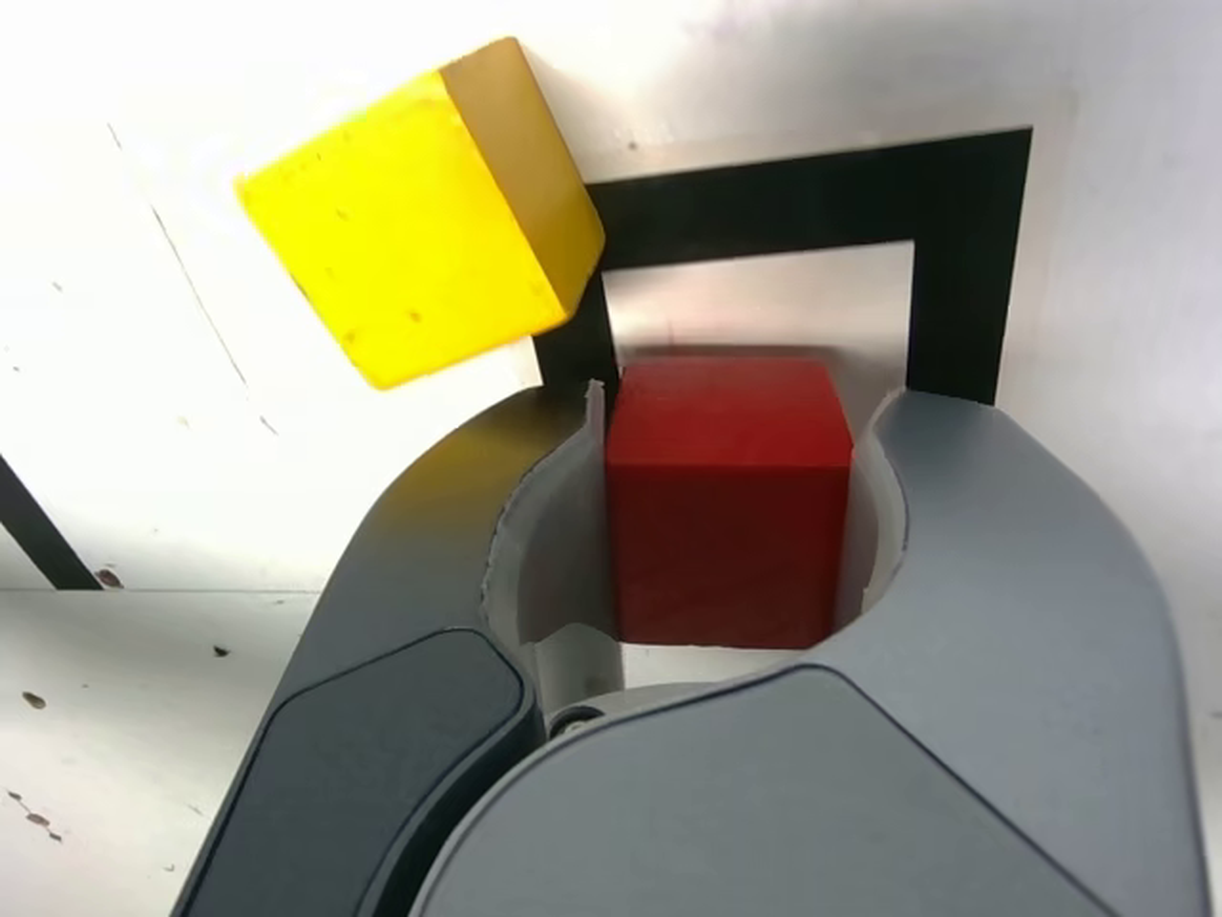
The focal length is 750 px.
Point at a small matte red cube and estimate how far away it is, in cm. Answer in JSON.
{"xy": [728, 447], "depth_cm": 11.7}
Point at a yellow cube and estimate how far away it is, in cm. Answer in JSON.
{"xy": [434, 228], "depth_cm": 11.4}
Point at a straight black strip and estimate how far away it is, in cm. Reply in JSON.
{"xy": [44, 535], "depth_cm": 23.6}
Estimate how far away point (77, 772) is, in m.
0.331
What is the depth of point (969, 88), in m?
0.125
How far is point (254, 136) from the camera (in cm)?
15.0
